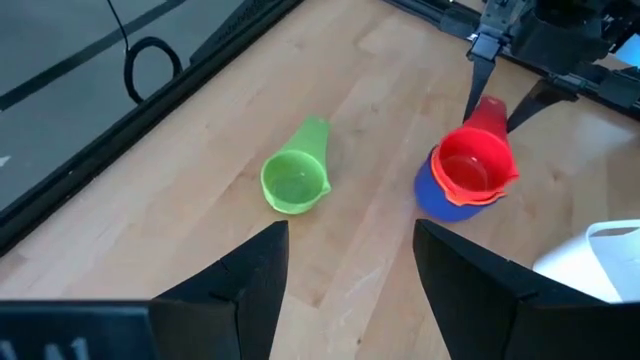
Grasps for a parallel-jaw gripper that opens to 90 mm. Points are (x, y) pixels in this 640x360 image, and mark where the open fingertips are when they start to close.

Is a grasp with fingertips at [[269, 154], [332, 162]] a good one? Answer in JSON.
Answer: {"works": true}

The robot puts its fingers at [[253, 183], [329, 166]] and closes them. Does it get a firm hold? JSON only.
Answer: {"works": true}

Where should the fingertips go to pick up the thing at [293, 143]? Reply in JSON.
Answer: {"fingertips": [[255, 165], [331, 178]]}

